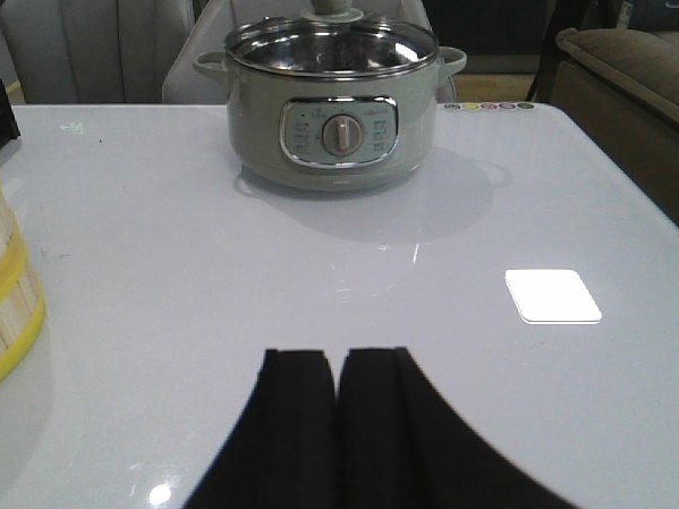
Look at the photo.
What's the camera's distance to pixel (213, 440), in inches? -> 14.4 in
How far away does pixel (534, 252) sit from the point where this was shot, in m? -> 0.539 m
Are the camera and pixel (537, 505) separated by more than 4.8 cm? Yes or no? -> Yes
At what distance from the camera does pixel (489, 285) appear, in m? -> 0.491 m
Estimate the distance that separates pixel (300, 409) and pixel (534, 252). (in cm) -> 48.2 cm
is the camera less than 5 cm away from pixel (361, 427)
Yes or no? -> No
